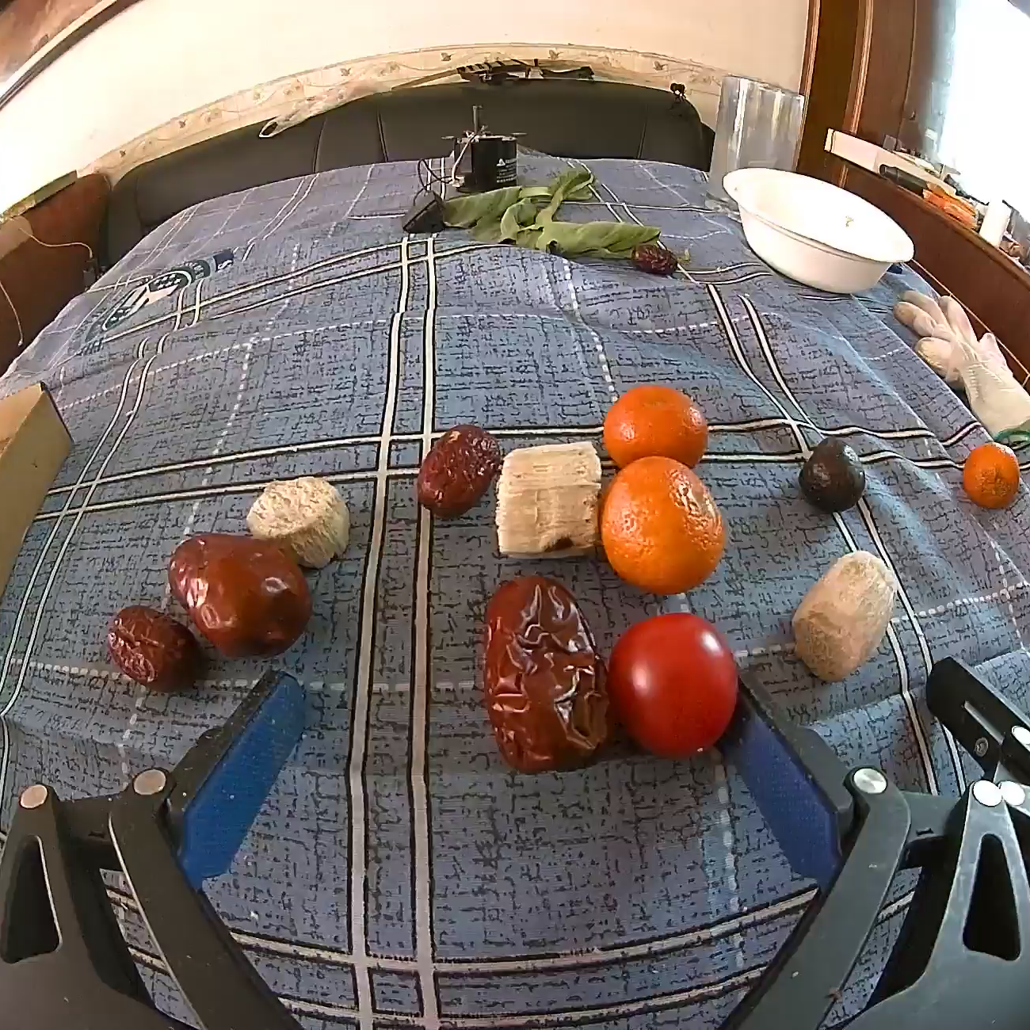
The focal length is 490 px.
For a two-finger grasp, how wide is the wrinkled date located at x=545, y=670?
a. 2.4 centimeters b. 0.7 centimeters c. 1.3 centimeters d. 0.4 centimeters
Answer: a
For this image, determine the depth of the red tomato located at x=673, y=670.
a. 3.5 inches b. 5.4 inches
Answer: a
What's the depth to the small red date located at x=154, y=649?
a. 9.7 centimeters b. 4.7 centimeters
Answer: a
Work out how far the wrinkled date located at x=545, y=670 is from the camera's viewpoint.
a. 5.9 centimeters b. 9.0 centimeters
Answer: b
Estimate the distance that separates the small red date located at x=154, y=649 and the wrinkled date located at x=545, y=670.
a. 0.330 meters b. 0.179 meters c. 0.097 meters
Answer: c
